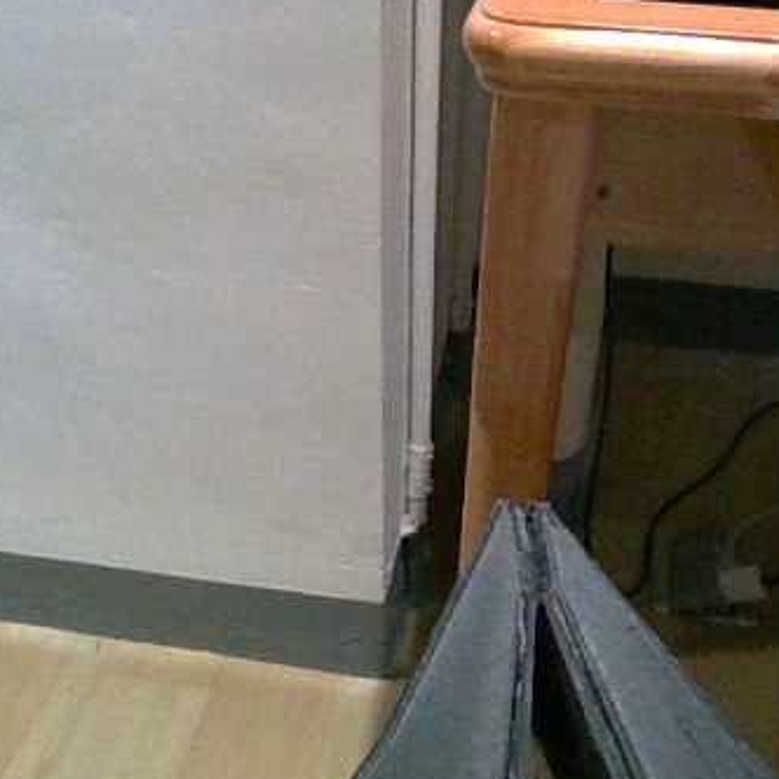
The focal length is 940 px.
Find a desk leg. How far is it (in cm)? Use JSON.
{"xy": [540, 139], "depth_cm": 34.5}
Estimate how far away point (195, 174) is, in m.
0.702
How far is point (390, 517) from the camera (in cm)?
91.4
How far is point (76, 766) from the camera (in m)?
0.915
